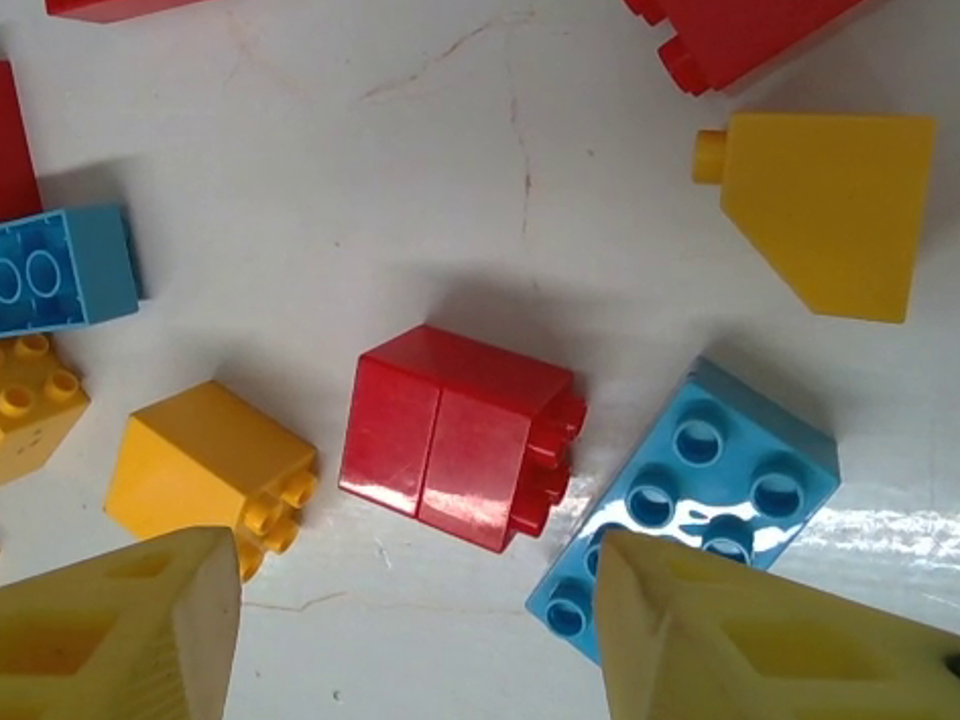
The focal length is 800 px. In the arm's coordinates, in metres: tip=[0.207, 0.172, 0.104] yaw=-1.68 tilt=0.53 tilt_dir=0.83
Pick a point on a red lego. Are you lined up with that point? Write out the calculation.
Red lego: at (462, 436)
Where the gripper would land: (596, 377)
Gap right in the picture ≈ -0.019 m
Gap up in the picture ≈ -0.006 m
Picture right, in the arm's axes = (cos(yaw), sin(yaw)) = (cos(-1.68), sin(-1.68)) = (-0.109, -0.994)
Picture up, in the arm's axes = (-sin(yaw), cos(yaw)) = (0.994, -0.109)
Move = gap right * picture right + gap up * picture up = -0.019 * (-0.109, -0.994) + (-0.006) * (0.994, -0.109) = (-0.004, 0.020) m
New position = tip + move = (0.207, 0.172) + (-0.004, 0.020) = (0.203, 0.192) m
Length of the move = sqrt((-0.004)^2 + 0.020^2) = 0.02040 m
Lined up (within 0.02 m)? 0.02040 >= 0.02, so no
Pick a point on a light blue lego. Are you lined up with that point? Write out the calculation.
Light blue lego: at (686, 497)
Where the gripper would land: (596, 377)
Gap right in the picture ≈ 0.022 m
Gap up in the picture ≈ -0.016 m
Picture right, in the arm's axes = (cos(yaw), sin(yaw)) = (cos(-1.68), sin(-1.68)) = (-0.109, -0.994)
Picture up, in the arm's axes = (-sin(yaw), cos(yaw)) = (0.994, -0.109)
Move = gap right * picture right + gap up * picture up = 0.022 * (-0.109, -0.994) + (-0.016) * (0.994, -0.109) = (-0.018, -0.020) m
New position = tip + move = (0.207, 0.172) + (-0.018, -0.020) = (0.189, 0.152) m
Length of the move = sqrt((-0.018)^2 + (-0.020)^2) = 0.027 m
Lined up (within 0.02 m)? 0.027 >= 0.02, so no
